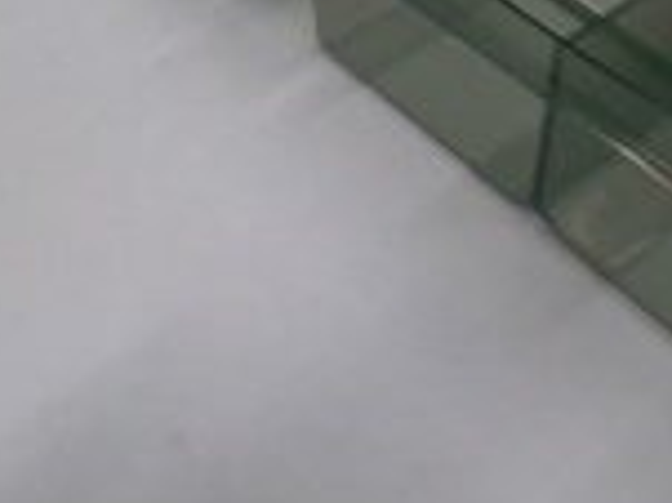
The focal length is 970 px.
the spot at (224, 175) depth ... 18.5 centimeters
the spot at (580, 344) / the spot at (24, 287) distance ... 9.6 centimeters
the spot at (362, 42) depth estimate ... 18.5 centimeters
